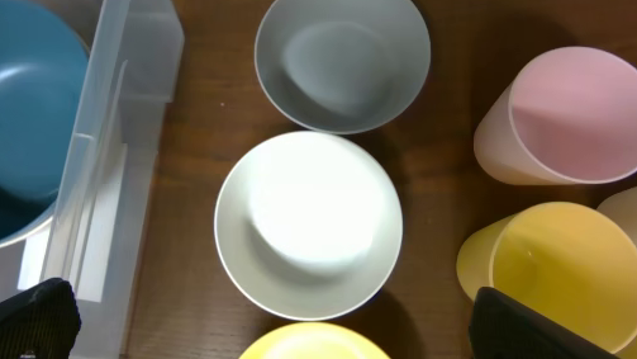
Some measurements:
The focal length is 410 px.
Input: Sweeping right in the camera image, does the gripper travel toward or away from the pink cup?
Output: toward
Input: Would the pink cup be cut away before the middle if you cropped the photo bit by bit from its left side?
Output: no
